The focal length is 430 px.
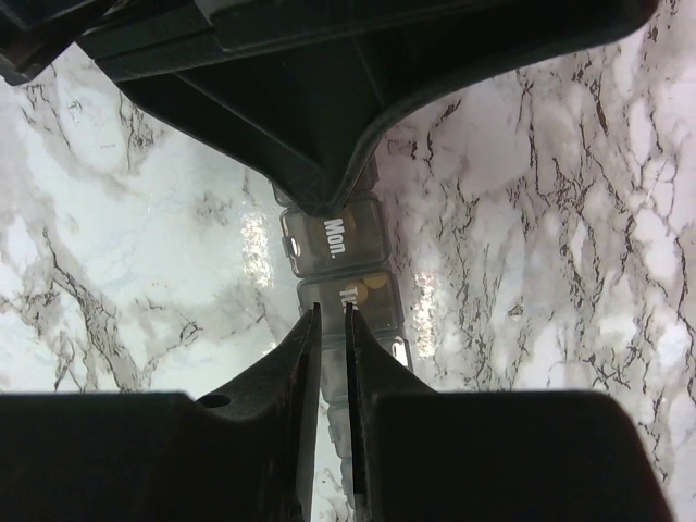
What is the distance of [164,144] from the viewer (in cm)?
18.0

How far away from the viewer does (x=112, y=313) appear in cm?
20.3

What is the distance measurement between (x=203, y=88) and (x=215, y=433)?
0.071 meters

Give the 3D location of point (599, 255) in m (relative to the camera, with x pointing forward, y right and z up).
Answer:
(0.181, 0.106, 0.004)

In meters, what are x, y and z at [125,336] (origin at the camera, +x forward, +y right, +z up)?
(0.206, -0.109, -0.036)

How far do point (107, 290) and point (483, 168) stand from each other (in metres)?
0.179

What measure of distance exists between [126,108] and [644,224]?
22.1 centimetres

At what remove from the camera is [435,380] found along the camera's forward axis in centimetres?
20.1

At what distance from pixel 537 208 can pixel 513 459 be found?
0.164 metres

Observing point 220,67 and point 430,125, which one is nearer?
point 220,67

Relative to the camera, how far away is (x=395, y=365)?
94mm

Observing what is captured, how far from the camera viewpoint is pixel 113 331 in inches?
8.08

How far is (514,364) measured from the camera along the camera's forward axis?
0.197 metres

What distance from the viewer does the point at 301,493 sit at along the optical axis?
0.092 m

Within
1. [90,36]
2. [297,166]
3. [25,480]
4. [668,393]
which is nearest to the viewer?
[25,480]

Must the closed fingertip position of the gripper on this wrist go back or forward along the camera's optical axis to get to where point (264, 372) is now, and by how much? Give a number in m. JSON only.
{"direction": "back", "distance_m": 0.058}

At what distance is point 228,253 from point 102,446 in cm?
16.4

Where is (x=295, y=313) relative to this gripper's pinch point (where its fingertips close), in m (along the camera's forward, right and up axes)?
(0.048, -0.020, -0.004)

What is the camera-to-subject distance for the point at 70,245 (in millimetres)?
195

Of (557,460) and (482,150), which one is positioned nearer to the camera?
(557,460)

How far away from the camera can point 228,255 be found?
7.53 inches

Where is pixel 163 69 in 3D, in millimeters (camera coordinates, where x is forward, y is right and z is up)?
(79, -35, 36)

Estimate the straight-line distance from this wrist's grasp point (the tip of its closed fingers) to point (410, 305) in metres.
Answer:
0.054

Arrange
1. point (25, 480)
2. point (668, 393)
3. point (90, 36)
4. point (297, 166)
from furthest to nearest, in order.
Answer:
point (668, 393) > point (297, 166) > point (90, 36) > point (25, 480)

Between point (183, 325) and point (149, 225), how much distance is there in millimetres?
49

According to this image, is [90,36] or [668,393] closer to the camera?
[90,36]

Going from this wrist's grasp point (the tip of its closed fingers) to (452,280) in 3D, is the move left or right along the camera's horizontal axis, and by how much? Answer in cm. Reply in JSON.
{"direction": "right", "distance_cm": 5.1}
